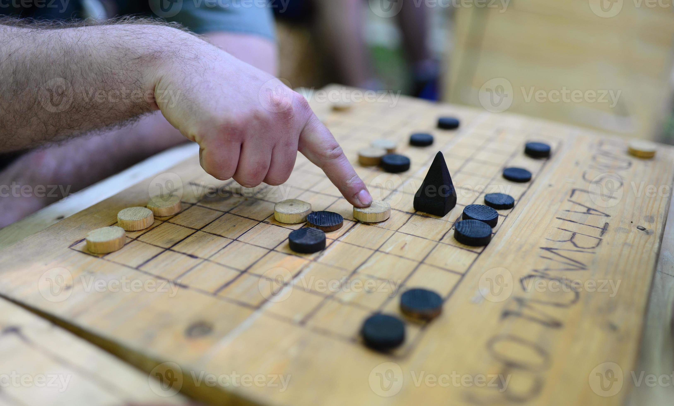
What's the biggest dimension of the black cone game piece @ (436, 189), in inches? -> Approx. 1.8 inches.
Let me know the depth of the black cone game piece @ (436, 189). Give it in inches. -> Approx. 20.6 inches.
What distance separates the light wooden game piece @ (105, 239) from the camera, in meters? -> Approx. 0.474 meters.
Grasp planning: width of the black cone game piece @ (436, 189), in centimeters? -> Approx. 2.8 centimeters.
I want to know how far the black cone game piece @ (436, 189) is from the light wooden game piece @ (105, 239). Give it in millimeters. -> Approx. 241 millimeters.
